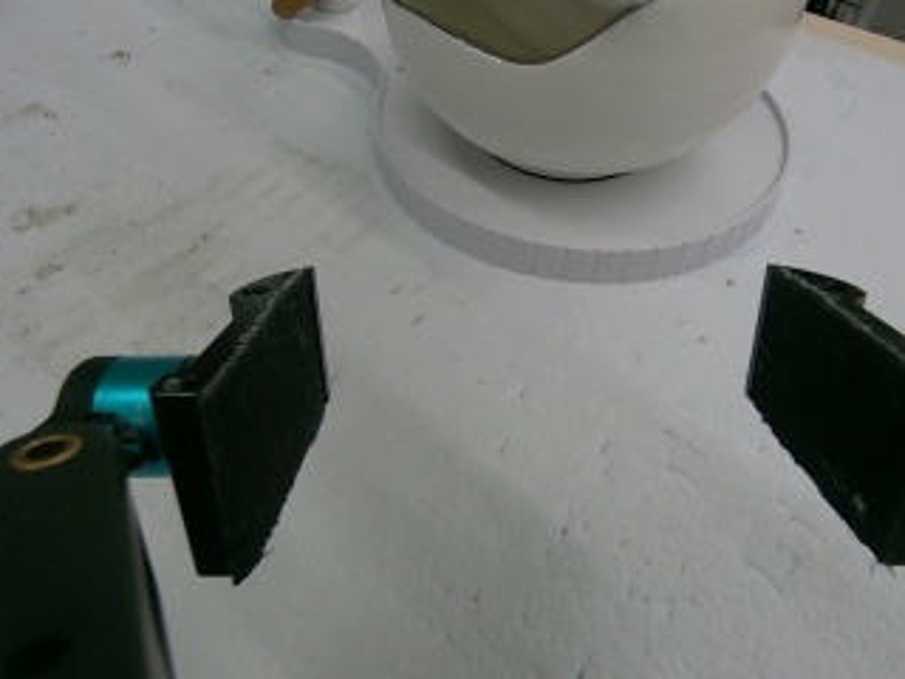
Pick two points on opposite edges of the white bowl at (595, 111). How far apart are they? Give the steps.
Actual size ≈ 10.5 cm
Edge pixels: (419, 89), (762, 89)
Size in the image = 762 - 419 = 343 px
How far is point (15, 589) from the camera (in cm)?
4.9
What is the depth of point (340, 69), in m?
0.289
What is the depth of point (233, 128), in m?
0.258
